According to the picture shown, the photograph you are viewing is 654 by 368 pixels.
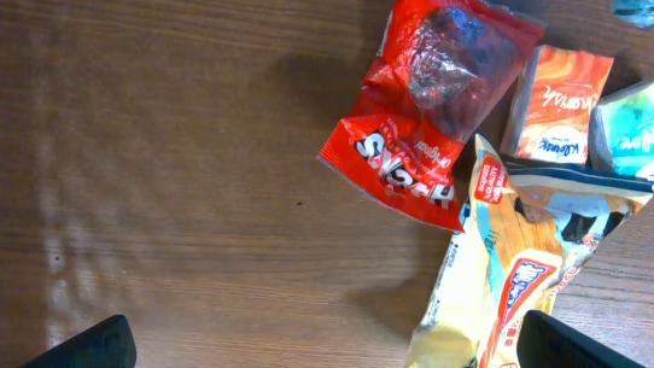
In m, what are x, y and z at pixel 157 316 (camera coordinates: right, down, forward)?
(-0.135, 0.106, 0.308)

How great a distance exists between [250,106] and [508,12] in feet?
0.596

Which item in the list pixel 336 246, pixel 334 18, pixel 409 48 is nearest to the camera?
pixel 409 48

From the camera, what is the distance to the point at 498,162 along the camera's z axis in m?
0.251

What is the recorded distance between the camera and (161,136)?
0.286 m

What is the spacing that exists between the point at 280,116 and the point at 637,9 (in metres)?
0.266

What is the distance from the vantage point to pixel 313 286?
1.005 ft

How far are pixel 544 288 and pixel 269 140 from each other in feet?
0.714

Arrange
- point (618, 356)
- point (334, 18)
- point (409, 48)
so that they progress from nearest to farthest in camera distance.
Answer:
point (618, 356), point (409, 48), point (334, 18)

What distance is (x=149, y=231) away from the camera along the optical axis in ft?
0.973

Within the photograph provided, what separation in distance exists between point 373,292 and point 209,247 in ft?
0.435

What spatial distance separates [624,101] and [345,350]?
0.901 ft

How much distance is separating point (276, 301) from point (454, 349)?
0.450ft

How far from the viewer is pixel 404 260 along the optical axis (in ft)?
0.999

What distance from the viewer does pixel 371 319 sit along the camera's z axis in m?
0.312

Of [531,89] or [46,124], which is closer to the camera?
[531,89]

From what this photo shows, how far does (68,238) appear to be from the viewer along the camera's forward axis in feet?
0.971

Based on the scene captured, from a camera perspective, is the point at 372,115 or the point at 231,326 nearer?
the point at 372,115

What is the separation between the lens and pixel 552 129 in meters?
0.260

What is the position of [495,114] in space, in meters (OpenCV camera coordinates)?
(0.124, -0.051, 0.289)

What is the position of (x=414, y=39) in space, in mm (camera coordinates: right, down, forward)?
(54, -89, 243)

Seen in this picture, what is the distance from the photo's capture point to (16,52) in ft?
0.901

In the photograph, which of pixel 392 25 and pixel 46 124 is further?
pixel 46 124
